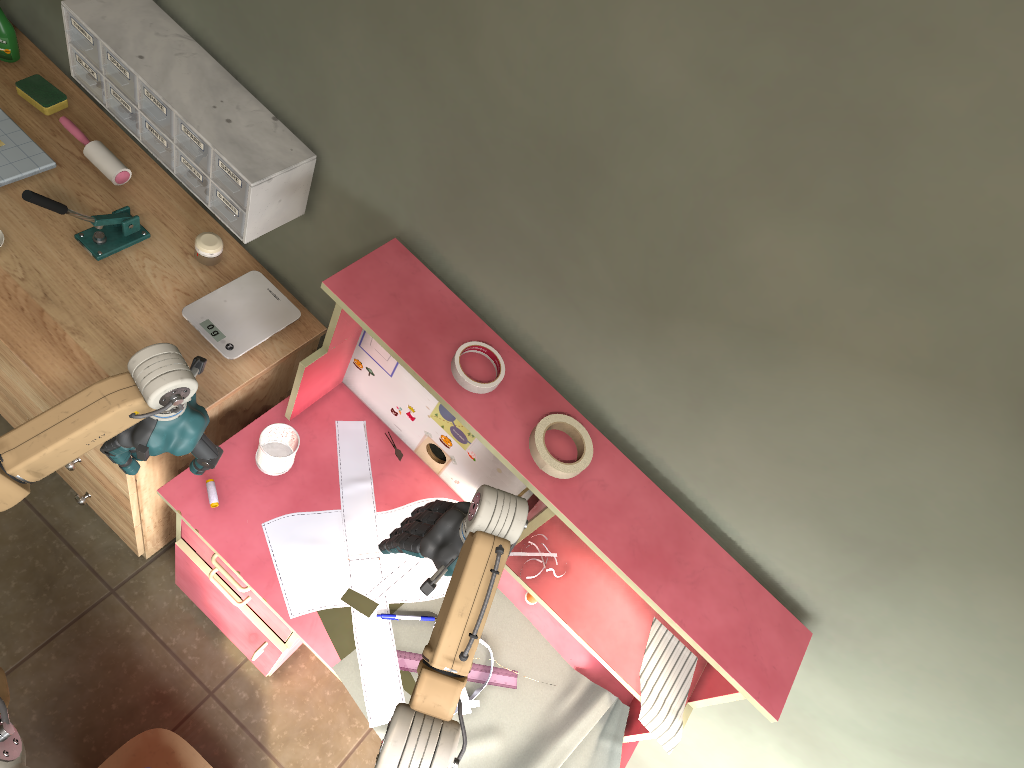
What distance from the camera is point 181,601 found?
6.471 feet

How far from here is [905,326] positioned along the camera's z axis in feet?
2.832

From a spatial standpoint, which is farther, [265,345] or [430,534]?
[265,345]

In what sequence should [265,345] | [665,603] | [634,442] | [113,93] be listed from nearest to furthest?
[665,603] → [634,442] → [113,93] → [265,345]

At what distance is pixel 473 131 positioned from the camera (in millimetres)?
1094

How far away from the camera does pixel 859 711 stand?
1.321 m

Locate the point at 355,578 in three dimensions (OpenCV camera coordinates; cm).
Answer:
(-33.5, 41.6, 146.2)

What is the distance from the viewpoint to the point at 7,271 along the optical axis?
1454 mm

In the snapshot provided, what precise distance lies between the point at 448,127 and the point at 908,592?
1055 mm

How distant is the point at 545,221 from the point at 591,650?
2.703 feet

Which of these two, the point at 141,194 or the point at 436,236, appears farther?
the point at 141,194

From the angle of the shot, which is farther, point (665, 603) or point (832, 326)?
point (665, 603)

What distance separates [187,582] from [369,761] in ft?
2.400

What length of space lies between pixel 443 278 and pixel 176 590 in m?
1.329

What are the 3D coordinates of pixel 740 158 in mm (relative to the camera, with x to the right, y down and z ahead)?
(290, -286, 868)

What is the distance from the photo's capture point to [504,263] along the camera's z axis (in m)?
1.216

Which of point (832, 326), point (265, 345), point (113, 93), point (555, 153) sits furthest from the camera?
point (265, 345)

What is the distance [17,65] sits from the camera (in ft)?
5.630

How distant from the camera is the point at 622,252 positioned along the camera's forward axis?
1.054 m

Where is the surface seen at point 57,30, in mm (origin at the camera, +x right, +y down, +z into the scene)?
(-1110, -863, 1669)

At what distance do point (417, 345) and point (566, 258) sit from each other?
0.296 meters

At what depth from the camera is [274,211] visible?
1380 millimetres

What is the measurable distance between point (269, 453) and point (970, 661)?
1375 mm
